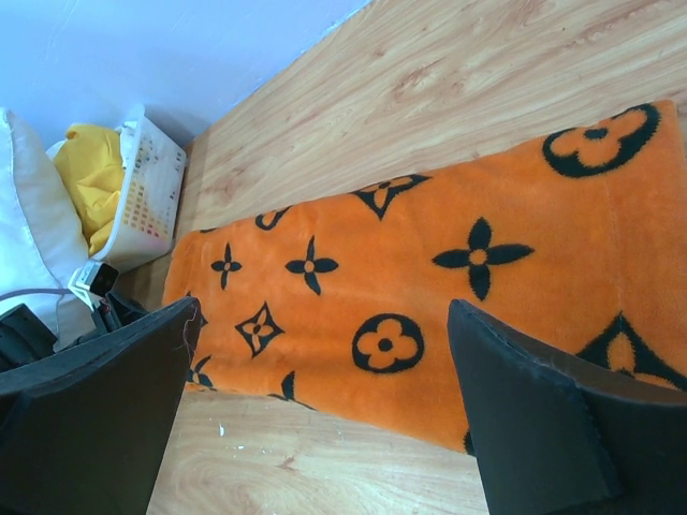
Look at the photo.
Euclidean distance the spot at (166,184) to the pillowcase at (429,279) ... 54.7 cm
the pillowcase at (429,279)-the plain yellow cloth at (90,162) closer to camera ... the pillowcase
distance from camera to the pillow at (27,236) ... 55.1 cm
